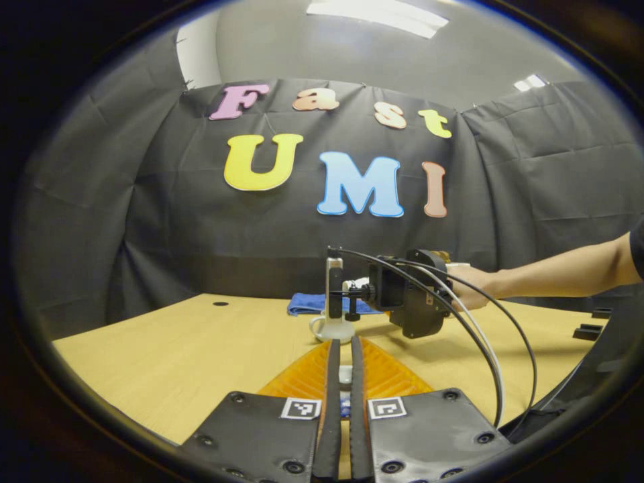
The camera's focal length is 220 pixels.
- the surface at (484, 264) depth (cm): 83.6
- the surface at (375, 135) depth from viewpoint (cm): 95.0
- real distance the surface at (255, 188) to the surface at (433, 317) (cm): 83.3
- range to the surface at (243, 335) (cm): 42.6
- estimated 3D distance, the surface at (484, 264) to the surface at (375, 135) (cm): 92.8
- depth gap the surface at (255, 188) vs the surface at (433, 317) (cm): 60.1
